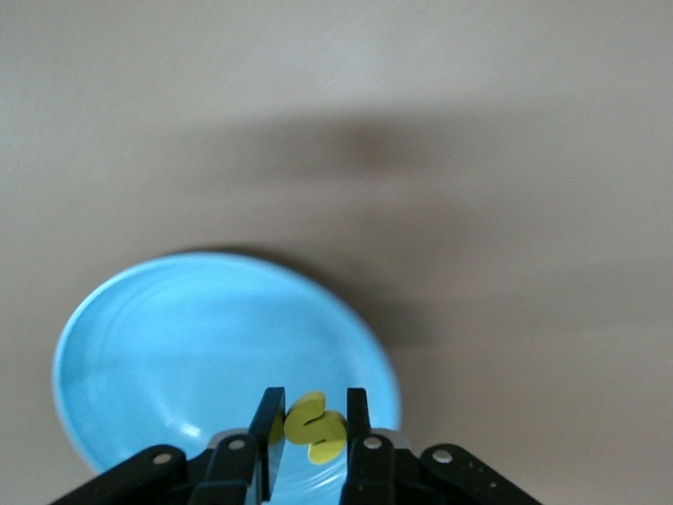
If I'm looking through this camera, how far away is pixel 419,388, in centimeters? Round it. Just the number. 25
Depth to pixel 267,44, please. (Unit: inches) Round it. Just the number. 7
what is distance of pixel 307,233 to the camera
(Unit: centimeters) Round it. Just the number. 22
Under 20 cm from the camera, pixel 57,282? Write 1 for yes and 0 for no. 0
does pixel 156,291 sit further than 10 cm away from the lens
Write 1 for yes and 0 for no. 1
